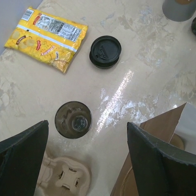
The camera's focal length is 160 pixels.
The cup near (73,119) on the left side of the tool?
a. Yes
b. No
a. Yes
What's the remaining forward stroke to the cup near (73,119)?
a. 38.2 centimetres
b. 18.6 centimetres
b. 18.6 centimetres
